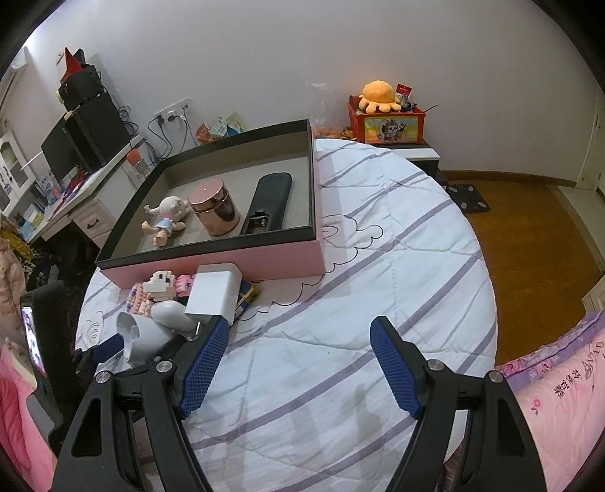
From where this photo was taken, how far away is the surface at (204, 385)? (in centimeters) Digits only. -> 7.9
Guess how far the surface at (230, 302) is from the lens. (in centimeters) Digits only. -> 17.3
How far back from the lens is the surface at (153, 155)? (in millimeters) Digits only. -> 1034
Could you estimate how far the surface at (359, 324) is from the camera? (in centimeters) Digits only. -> 16.3
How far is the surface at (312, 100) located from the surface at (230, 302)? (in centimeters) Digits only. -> 99.4
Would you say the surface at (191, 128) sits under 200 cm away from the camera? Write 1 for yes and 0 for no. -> 1
